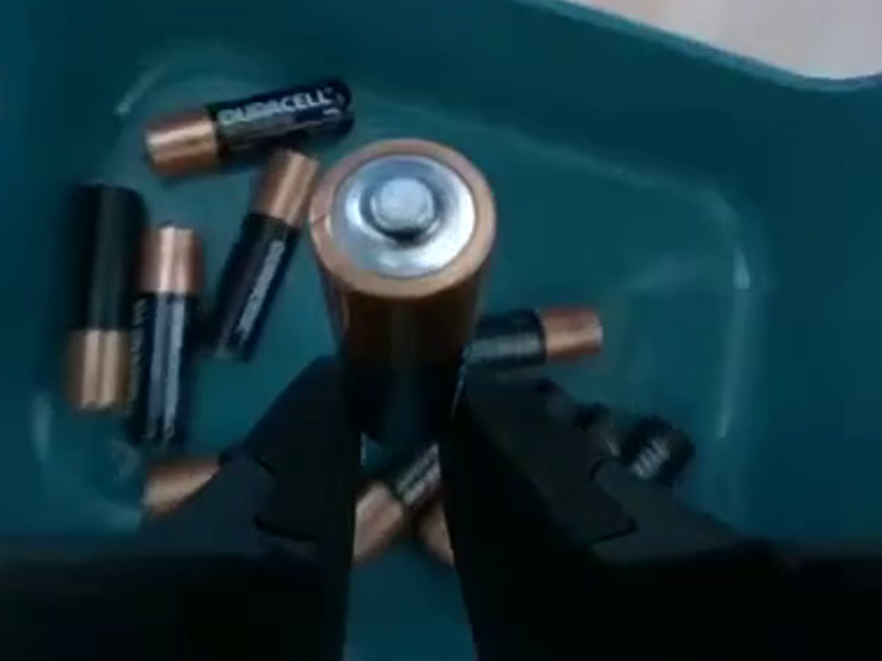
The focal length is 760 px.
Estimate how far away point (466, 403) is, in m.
0.088
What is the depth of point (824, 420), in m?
0.179
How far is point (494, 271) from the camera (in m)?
0.192
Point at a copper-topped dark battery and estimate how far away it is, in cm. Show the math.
Pixel: (233, 129)
Edges: (147, 152), (350, 101)
Apparent size = √((350 − 147)² + (152 − 101)²) = 209 px
Physical size ≈ 4.9 cm
Distance from the camera = focal length × physical size / apparent size = 760 × 4.9 / 209 = 17.8 cm
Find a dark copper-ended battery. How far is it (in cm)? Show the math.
Pixel: (259, 257)
Edges: (222, 354), (297, 154)
Apparent size = √((297 − 222)² + (354 − 154)²) = 214 px
Physical size ≈ 4.9 cm
Distance from the camera = focal length × physical size / apparent size = 760 × 4.9 / 214 = 17.4 cm
